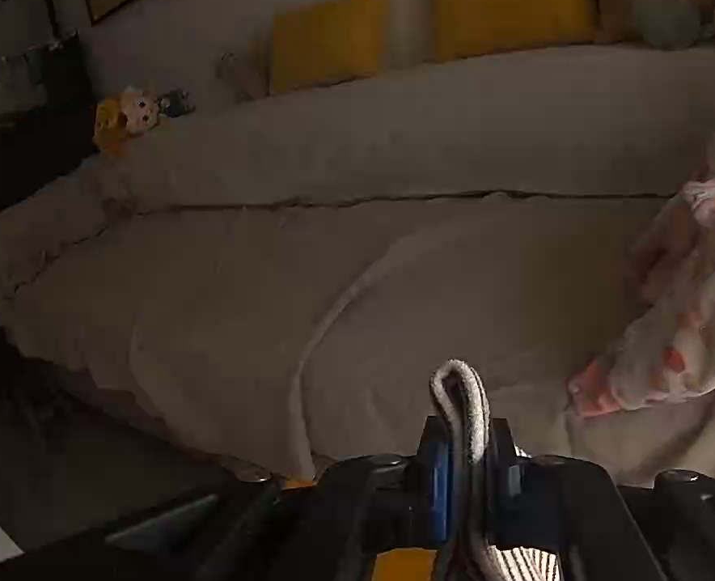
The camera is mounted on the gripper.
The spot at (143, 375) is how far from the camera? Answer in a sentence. The z-distance from the camera to the spot at (143, 375) is 1.19 m.
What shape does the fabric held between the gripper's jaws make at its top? It makes a narrow, rounded loop.
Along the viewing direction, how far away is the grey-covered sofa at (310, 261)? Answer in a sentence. Along the camera's viewing axis, the grey-covered sofa at (310, 261) is 1.16 m out.
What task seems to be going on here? Picking up a piece of fabric
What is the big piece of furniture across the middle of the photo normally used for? Sitting or lounging on
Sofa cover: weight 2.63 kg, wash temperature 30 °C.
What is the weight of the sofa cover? 2.63 kg
